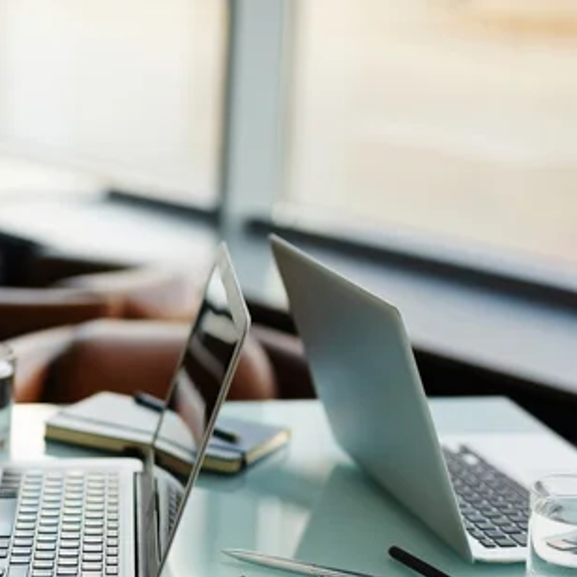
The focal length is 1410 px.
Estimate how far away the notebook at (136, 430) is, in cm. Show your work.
Edge pixels: (58, 410), (262, 459)
Real size across the line of sight ≈ 25.7 cm
Size in pixels = √((262 − 58)² + (459 − 410)²) = 210 px
Depth = focal length × real size / size in pixels = 1410 × 25.7 / 210 = 172.6 cm
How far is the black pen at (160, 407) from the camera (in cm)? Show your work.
Edge pixels: (133, 394), (238, 442)
Real size across the line of sight ≈ 15.2 cm
Size in pixels = √((238 − 133)² + (442 − 394)²) = 115 px
Depth = focal length × real size / size in pixels = 1410 × 15.2 / 115 = 186.4 cm
